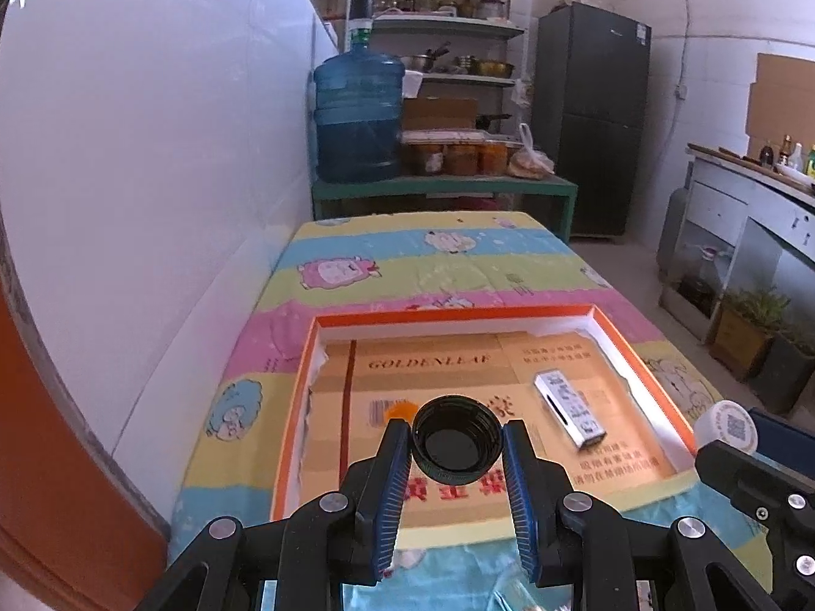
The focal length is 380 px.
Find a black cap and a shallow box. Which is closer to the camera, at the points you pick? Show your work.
Black cap: pixel (457, 444), depth: about 12.4 cm
Shallow box: pixel (611, 367), depth: about 35.9 cm
Depths: 12.4 < 35.9
Answer: black cap
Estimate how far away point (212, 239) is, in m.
0.320
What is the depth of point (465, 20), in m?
1.533
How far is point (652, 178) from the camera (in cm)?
206.2
